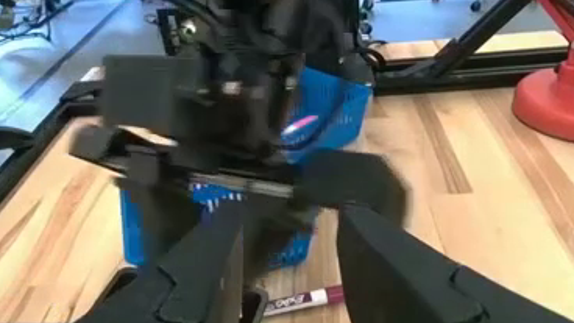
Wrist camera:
Operator: Need depth of the surface at (568, 273) from the camera.
(A) 68 cm (B) 40 cm
Robot: B
Operator: Need depth of the surface at (287, 63) from the camera.
(A) 46 cm (B) 25 cm
Robot: B
Operator: Need depth of the surface at (72, 189) from the camera.
(A) 185 cm (B) 55 cm (C) 101 cm (D) 30 cm
Robot: B
Operator: Need depth of the surface at (128, 106) from the camera.
(A) 43 cm (B) 21 cm
Robot: B
Operator: Need depth of the surface at (180, 206) from the camera.
(A) 14 cm (B) 26 cm (C) 7 cm
Robot: B
